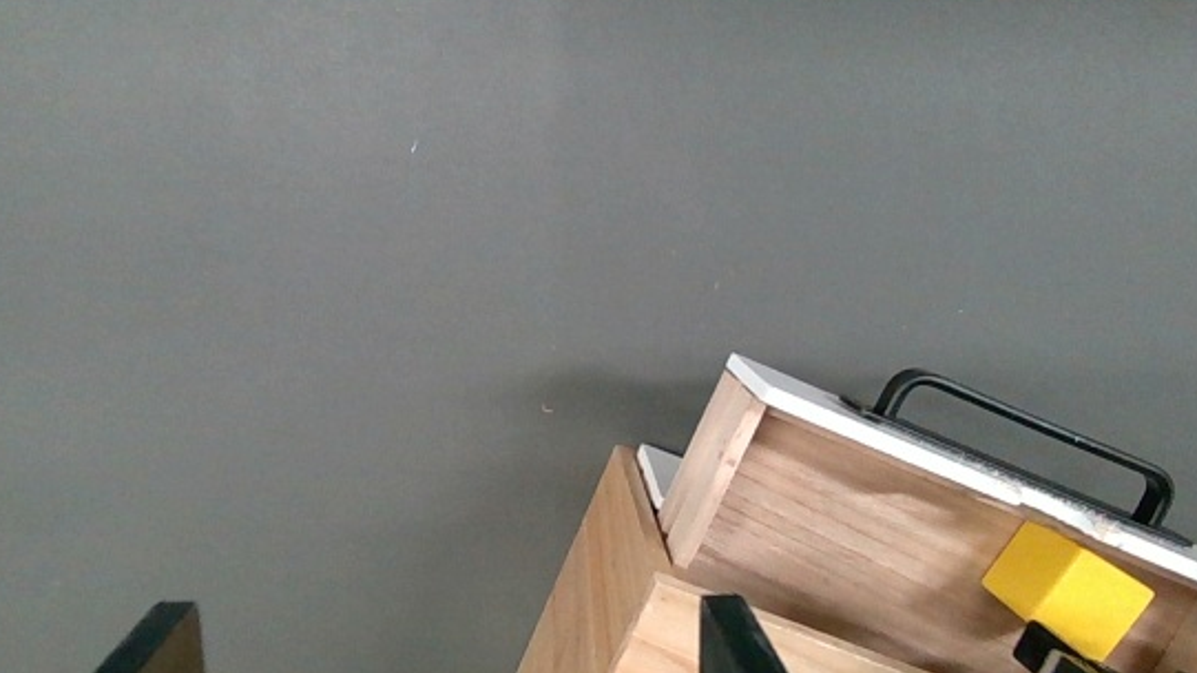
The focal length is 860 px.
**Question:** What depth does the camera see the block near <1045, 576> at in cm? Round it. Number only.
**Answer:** 46

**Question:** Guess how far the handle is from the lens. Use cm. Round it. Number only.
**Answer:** 46

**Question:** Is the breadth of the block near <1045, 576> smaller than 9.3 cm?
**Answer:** Yes.

